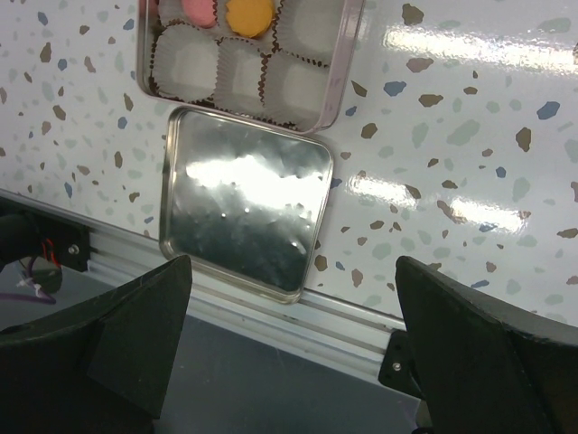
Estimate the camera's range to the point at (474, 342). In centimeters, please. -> 8.4 cm, roughly.
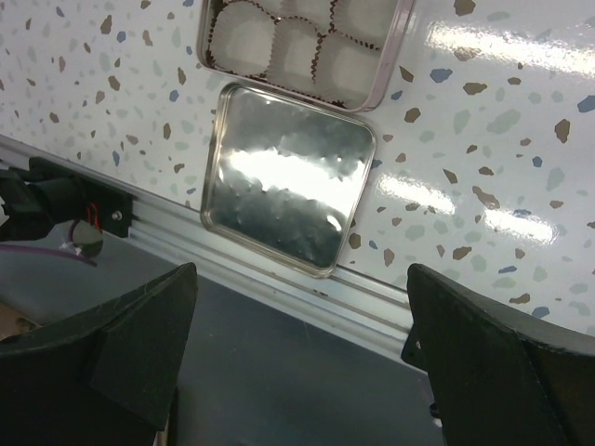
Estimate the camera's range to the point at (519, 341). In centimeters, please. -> 7.2 cm, roughly.
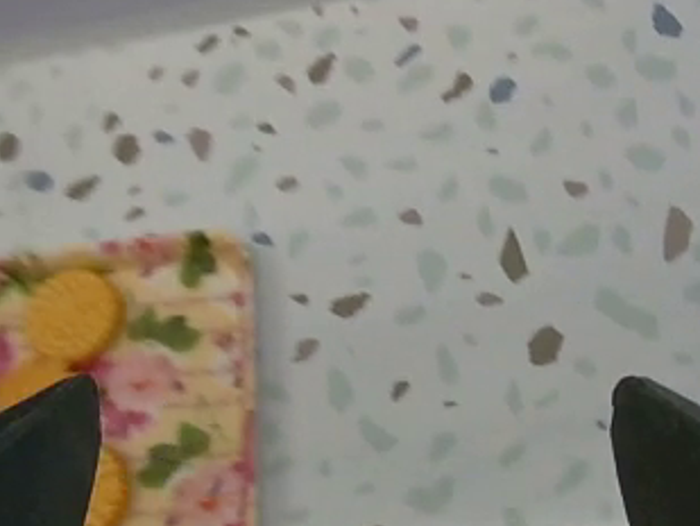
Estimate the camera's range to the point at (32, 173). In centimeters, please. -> 48.0 cm, roughly.
